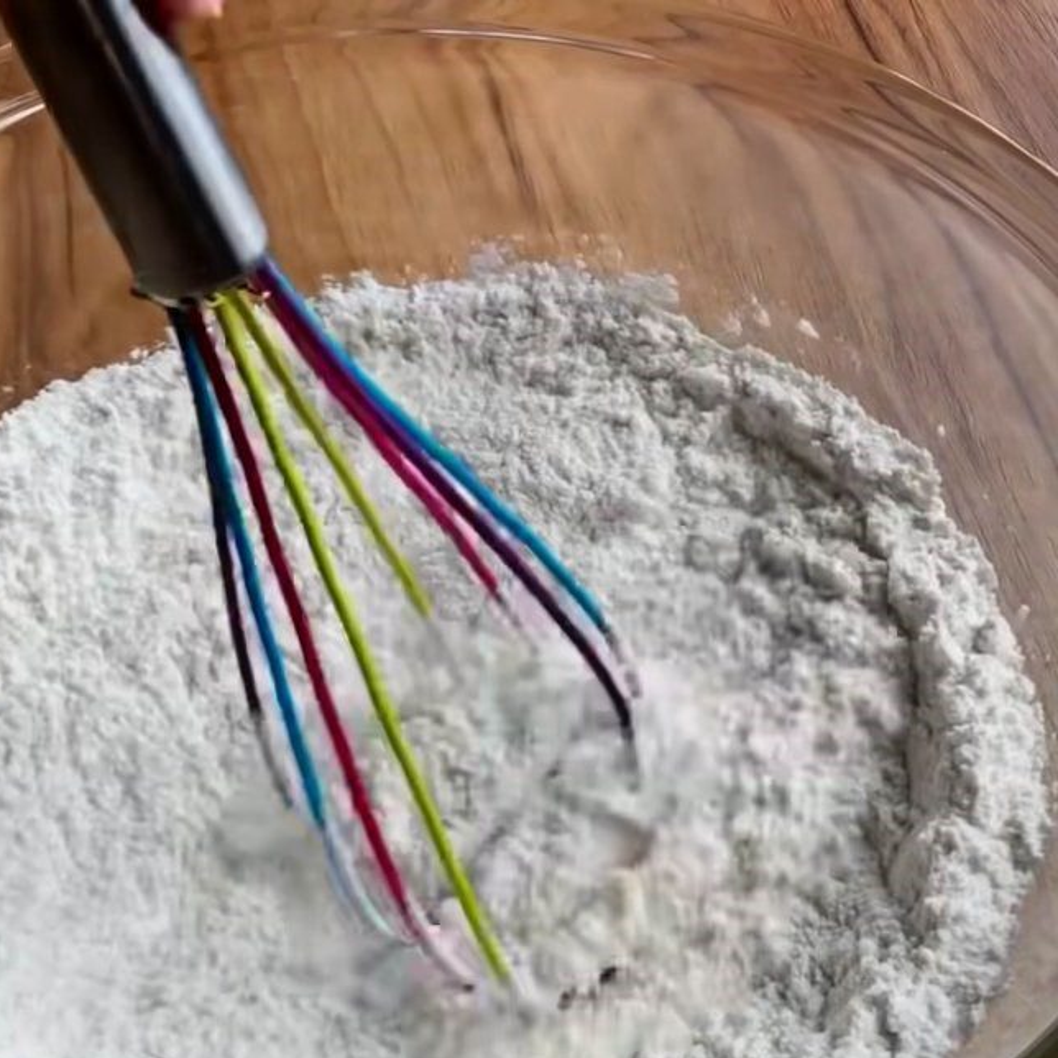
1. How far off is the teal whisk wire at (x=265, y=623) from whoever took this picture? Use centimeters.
37.4 cm
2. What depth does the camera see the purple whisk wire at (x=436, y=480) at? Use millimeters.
392 mm
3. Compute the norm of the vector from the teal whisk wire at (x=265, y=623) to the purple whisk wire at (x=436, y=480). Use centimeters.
3.8 cm
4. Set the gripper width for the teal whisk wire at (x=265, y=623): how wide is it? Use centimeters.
0.2 cm
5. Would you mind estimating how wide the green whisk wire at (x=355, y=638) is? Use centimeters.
0.2 cm
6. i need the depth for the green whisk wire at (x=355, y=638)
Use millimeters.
357 mm
